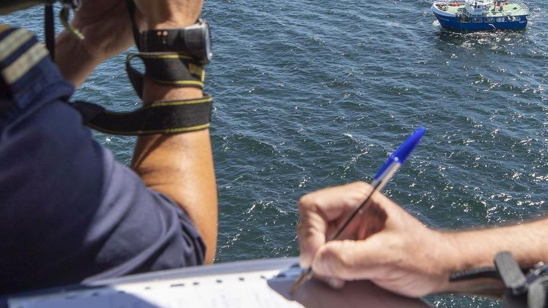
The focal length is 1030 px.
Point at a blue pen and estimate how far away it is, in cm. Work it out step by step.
Location: (374, 188)
Opposite edges: (288, 294), (421, 127)
Apparent size = √((421 - 288)² + (294 - 127)²) = 213 px
Physical size ≈ 13.9 cm
Distance = focal length · physical size / apparent size = 1030 · 13.9 / 213 = 67.2 cm
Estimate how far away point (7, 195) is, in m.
0.529
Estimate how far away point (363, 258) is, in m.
0.589
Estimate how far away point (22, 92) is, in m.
0.538
